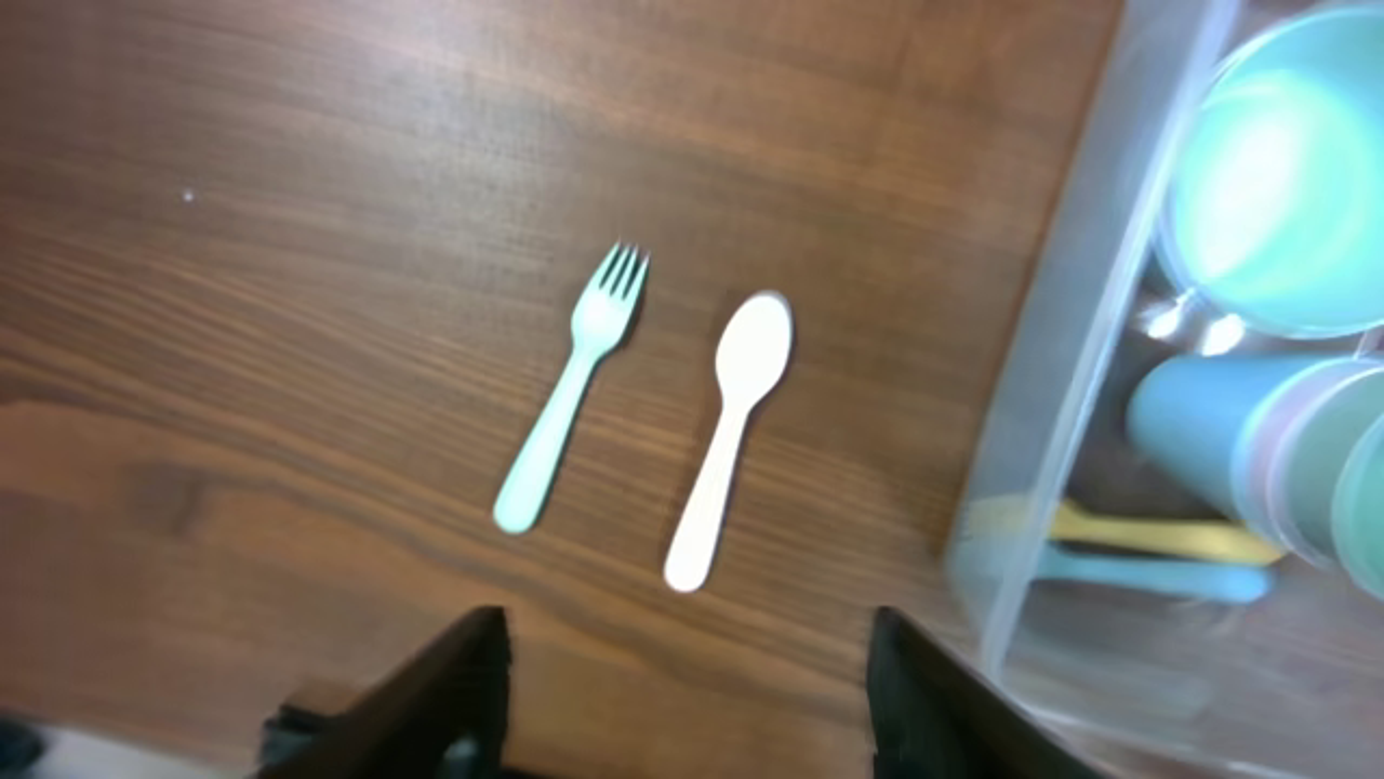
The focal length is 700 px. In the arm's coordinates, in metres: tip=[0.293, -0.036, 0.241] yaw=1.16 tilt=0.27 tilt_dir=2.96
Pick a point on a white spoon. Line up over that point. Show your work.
White spoon: at (757, 338)
Going straight down, the gripper lands at: (726, 363)
Error right in the picture ≈ 0.015 m
Error up in the picture ≈ 0.013 m
Picture right, in the arm's axes = (cos(yaw), sin(yaw)) = (cos(1.16), sin(1.16)) = (0.399, 0.917)
Picture up, in the arm's axes = (-sin(yaw), cos(yaw)) = (-0.917, 0.399)
Move = error right × picture right + error up × picture up = 0.015 × (0.399, 0.917) + 0.013 × (-0.917, 0.399) = (-0.006, 0.019) m
Goal = tip + move = (0.293, -0.036) + (-0.006, 0.019) = (0.287, -0.017) m
Length of the move = √((-0.006)² + 0.019²) = 0.01992 m
Already lined up (within 0.02 m)? 0.01992 < 0.02, so yes
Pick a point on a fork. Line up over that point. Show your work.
Fork: at (608, 299)
Going straight down, the gripper lands at: (726, 363)
Error right in the picture ≈ -0.057 m
Error up in the picture ≈ 0.031 m
Picture right, in the arm's axes = (cos(yaw), sin(yaw)) = (cos(1.16), sin(1.16)) = (0.399, 0.917)
Picture up, in the arm's axes = (-sin(yaw), cos(yaw)) = (-0.917, 0.399)
Move = error right × picture right + error up × picture up = -0.057 × (0.399, 0.917) + 0.031 × (-0.917, 0.399) = (-0.051, -0.040) m
Goal = tip + move = (0.293, -0.036) + (-0.051, -0.040) = (0.242, -0.076) m
Length of the move = √((-0.051)² + (-0.040)²) = 0.065 m
Already lined up (within 0.02 m)? 0.065 ≥ 0.02, so no
